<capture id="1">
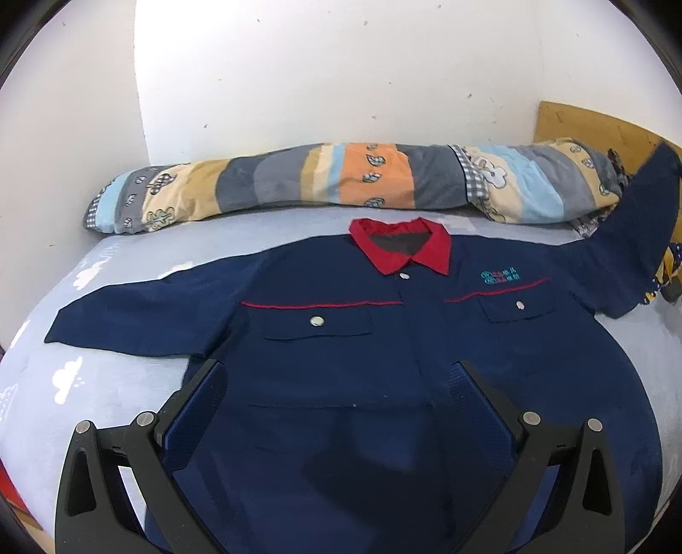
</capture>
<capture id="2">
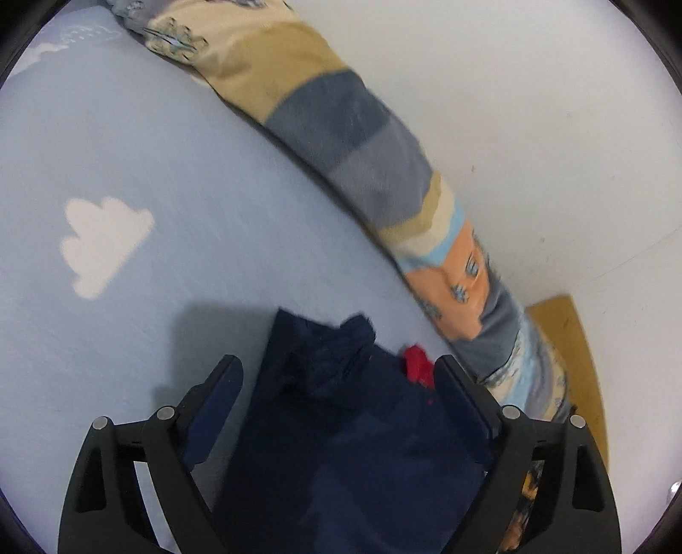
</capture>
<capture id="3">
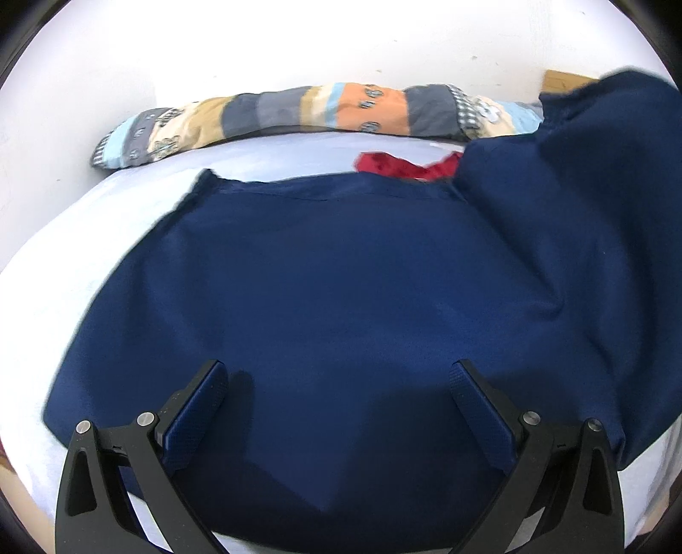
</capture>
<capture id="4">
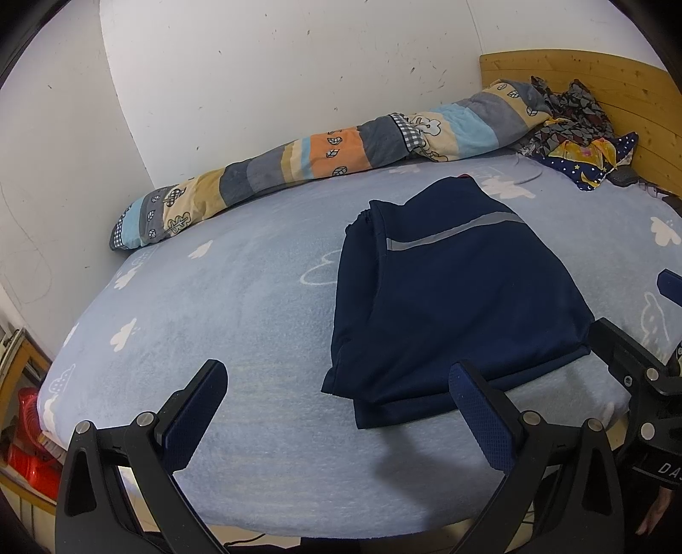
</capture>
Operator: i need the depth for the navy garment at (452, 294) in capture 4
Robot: around 0.238 m
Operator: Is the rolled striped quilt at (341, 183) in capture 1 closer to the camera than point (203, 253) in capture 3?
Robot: no
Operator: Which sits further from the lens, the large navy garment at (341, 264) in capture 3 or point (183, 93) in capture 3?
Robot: point (183, 93) in capture 3
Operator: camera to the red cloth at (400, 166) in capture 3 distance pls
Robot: around 0.290 m
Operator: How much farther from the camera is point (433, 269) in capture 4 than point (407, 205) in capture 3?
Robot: 0.059 m
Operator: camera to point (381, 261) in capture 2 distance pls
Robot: around 0.373 m
